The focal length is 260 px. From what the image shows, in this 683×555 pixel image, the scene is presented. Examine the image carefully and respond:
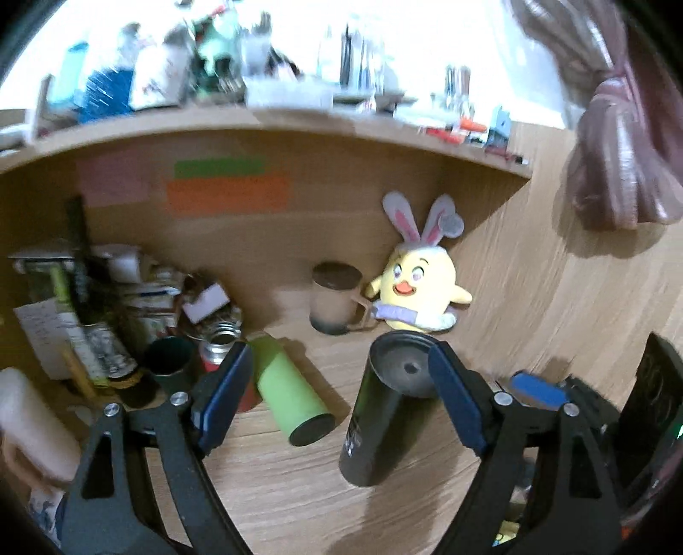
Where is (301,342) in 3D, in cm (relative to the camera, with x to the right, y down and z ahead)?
(-7.2, 11.7, 46.4)

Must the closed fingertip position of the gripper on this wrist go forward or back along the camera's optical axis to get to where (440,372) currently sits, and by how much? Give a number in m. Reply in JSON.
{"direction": "back", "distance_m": 0.029}

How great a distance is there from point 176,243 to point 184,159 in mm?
139

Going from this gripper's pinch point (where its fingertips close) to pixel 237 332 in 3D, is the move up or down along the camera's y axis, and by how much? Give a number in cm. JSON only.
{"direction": "down", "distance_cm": 2.8}

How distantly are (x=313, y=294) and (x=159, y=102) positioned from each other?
38.5 cm

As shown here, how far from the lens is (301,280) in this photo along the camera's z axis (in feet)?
1.665

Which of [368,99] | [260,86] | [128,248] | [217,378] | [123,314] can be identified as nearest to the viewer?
[217,378]

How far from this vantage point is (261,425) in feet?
0.991

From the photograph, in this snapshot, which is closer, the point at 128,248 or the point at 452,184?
the point at 128,248

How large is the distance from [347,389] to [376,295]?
241 mm

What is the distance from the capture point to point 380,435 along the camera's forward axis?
16.8cm

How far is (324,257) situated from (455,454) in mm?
410

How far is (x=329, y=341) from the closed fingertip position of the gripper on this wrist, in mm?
356

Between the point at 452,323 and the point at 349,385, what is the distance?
220 millimetres

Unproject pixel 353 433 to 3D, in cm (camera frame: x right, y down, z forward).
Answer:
(1.1, 13.1, 19.3)

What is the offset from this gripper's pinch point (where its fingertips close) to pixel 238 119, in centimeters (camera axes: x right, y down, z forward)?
(-7.5, -15.2, 2.7)

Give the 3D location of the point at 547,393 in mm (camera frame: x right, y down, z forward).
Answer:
(168, 94, 149)

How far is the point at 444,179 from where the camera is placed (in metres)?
0.501

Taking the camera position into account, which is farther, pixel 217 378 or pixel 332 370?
pixel 332 370

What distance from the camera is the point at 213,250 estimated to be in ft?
1.340

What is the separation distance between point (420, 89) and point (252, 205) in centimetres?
40.8

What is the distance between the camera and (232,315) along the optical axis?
1.341 ft

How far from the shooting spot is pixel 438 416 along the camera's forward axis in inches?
13.45

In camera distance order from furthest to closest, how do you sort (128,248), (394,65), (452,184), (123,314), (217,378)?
(452,184) → (394,65) → (128,248) → (123,314) → (217,378)

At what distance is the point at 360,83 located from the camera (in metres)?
0.329

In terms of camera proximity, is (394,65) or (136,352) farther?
(394,65)

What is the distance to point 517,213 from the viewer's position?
0.356 meters
